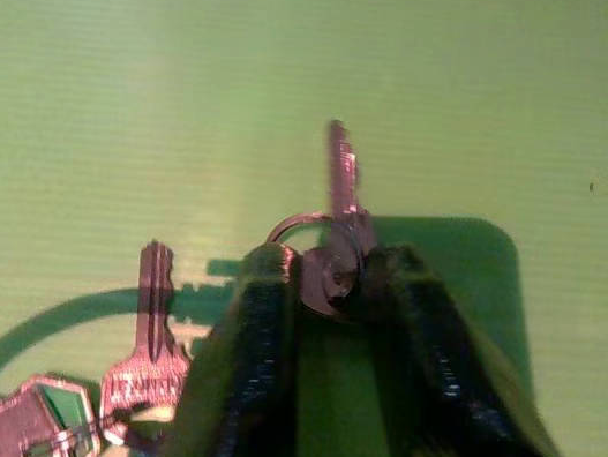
Query: How far is the spot at 189,374 from where the picture was taken in cm?
Result: Approximately 7.3 cm.
Query: please estimate depth for the silver key at 338,224
Use cm.
Result: Roughly 12.0 cm.
Query: how far apart the silver key at 338,224 and the spot at 216,236
Use cm.
Result: Estimated: 3.1 cm.
Query: Measure how far the spot at 333,75 and the spot at 84,284 are from each other. Use cm.
Result: It comes to 8.7 cm.
